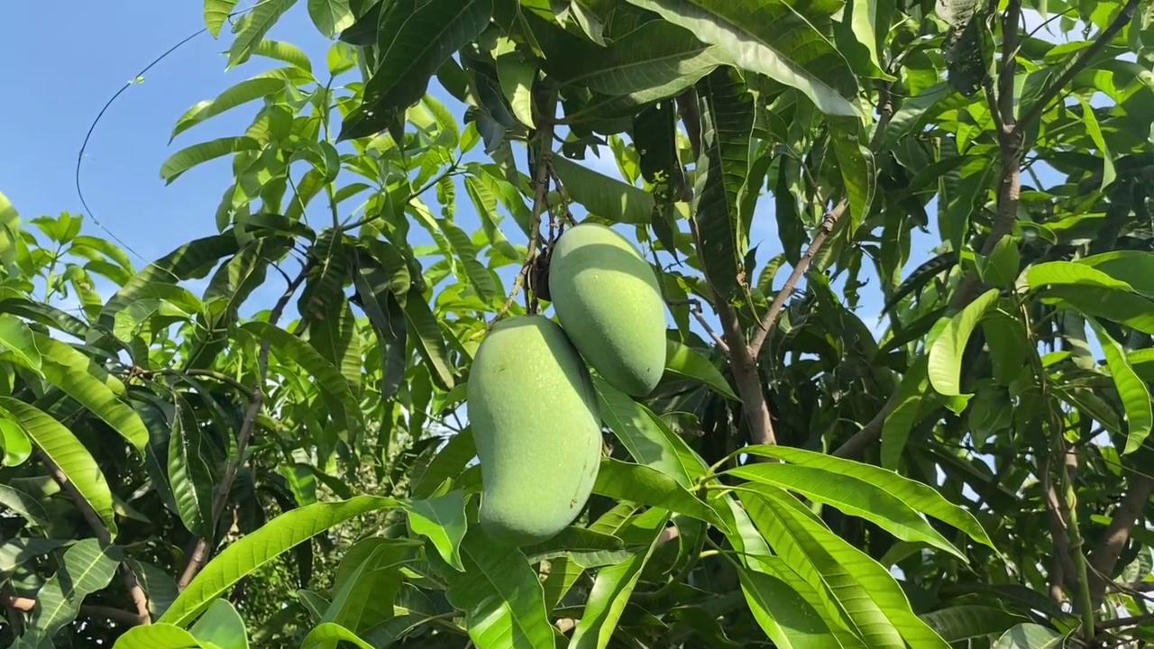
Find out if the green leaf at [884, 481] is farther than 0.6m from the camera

yes

